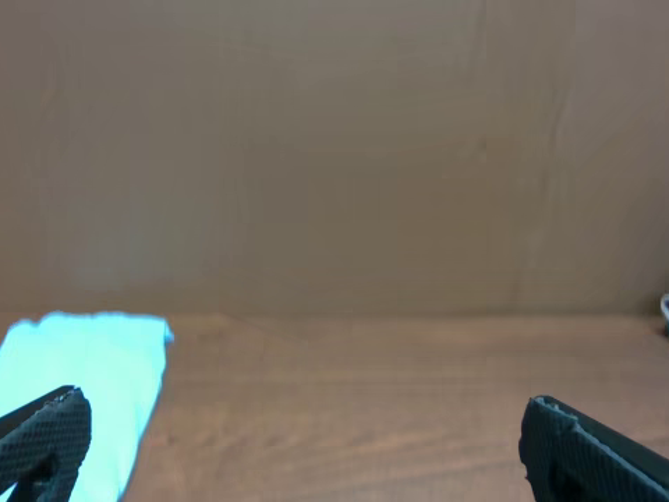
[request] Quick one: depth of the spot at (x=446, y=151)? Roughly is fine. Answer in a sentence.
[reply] That's 0.59 m.
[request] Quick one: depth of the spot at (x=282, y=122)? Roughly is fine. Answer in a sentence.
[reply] That's 0.54 m.
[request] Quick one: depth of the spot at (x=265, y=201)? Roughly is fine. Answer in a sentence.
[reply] That's 0.58 m.
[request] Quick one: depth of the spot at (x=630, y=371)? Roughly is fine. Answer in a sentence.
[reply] That's 0.56 m.
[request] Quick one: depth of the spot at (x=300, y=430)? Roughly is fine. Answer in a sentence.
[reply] That's 0.42 m.
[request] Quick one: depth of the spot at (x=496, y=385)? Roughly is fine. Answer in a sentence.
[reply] That's 0.51 m.
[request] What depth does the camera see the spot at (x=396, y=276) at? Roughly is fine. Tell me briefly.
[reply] About 0.65 m.
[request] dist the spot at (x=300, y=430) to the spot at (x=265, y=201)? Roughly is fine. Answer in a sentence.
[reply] My estimate is 0.29 m.
